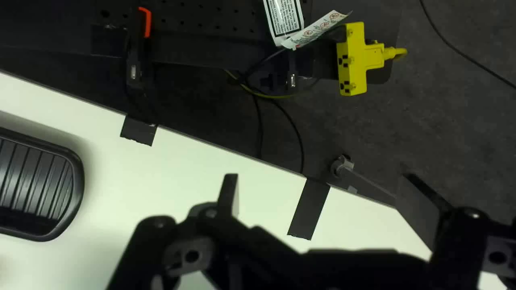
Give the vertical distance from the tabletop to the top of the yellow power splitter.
0.042 metres

